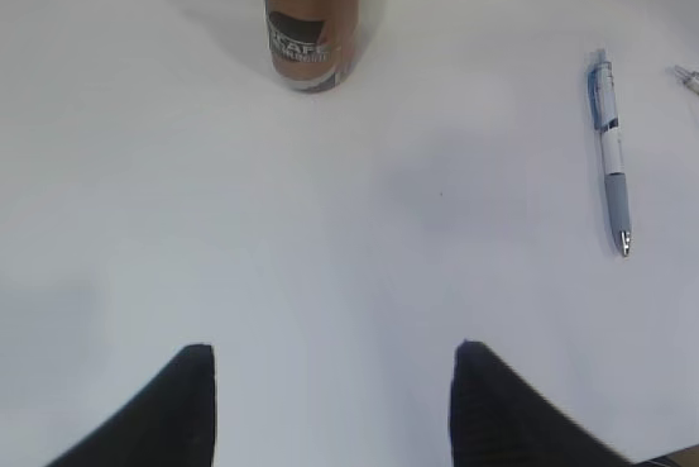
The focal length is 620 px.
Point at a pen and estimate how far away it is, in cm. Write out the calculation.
Position in the image: (601, 80)
Endpoints: (597, 60), (623, 254)
Span in pixels = sqrt((623 - 597)^2 + (254 - 60)^2) = 196 px
True span ≈ 13.8 cm
Distance = focal length * true span / span in pixels = 620 * 13.8 / 196 = 43.7 cm
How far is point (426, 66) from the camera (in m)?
0.445
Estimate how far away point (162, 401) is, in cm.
9.3
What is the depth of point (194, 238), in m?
0.409
